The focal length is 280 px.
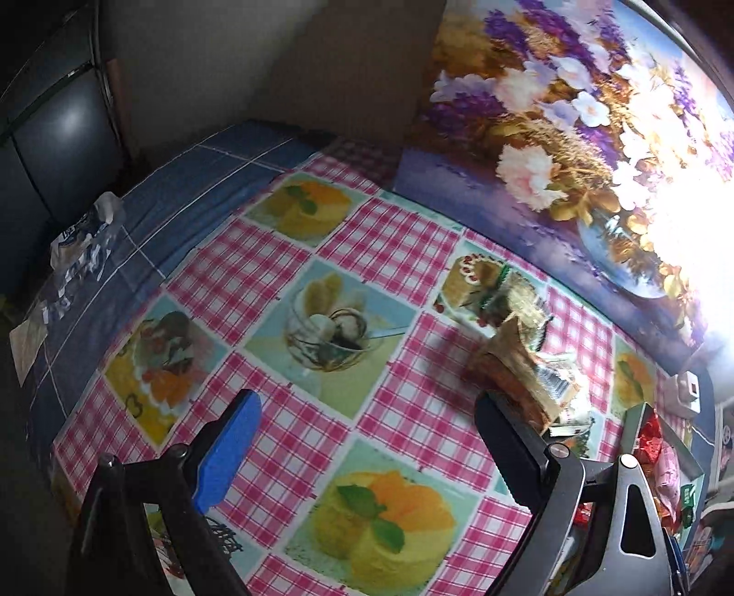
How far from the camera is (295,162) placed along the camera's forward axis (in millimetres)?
380

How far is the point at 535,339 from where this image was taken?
9.67 inches

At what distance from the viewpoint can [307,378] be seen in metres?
0.224

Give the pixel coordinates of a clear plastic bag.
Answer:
(87, 229)

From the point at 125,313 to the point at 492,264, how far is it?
1.407 ft

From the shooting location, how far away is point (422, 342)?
0.247 m

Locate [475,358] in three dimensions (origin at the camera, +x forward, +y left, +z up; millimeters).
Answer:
(227, -93, -37)

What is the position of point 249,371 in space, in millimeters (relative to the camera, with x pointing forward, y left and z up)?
(222, 99, -48)

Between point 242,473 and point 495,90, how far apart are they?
0.437 m

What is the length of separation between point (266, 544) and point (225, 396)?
0.128 meters

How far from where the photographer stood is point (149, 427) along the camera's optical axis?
0.602ft

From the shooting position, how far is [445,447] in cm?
20.2

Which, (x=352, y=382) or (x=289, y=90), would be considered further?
(x=289, y=90)

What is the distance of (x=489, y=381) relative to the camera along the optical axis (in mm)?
229

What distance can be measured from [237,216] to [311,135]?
9.60 inches

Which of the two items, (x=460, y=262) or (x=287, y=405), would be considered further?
(x=460, y=262)

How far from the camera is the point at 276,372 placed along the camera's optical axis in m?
0.224

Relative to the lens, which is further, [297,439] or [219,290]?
[219,290]
